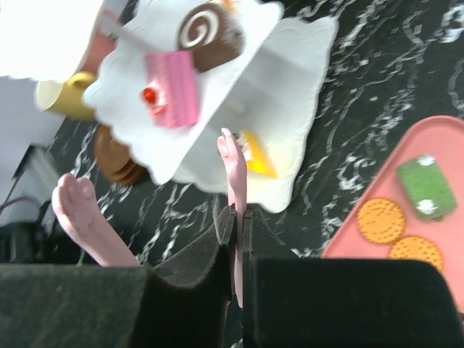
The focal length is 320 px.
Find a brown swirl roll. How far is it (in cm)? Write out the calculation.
Position in the image: (209, 31)
Edges: (188, 50), (234, 20)
Size in pixels = √((234 − 188)² + (50 − 20)²) = 55 px
True size ≈ 4.9 cm
Depth = focal length × true size / size in pixels = 320 × 4.9 / 55 = 28.5 cm
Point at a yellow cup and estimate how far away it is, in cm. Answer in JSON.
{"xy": [57, 96], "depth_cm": 51.1}
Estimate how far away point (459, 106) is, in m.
0.324
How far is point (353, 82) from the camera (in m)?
0.383
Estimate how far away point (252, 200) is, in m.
0.403
